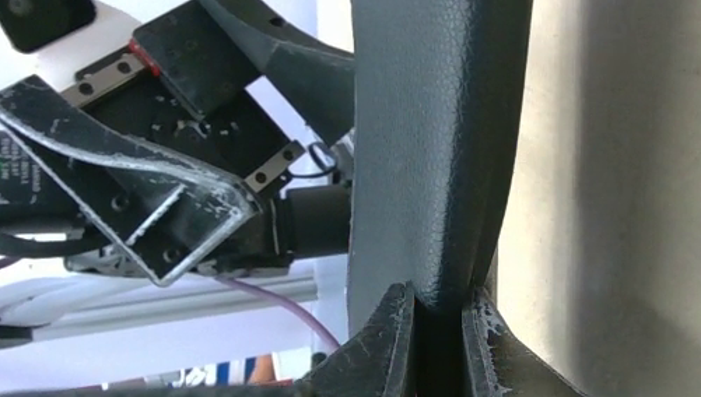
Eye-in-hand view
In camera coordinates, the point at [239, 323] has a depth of 106 centimetres.
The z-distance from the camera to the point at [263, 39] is 29 centimetres.
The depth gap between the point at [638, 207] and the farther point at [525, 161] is 7 centimetres.
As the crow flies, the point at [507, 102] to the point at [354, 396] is 6 centimetres.
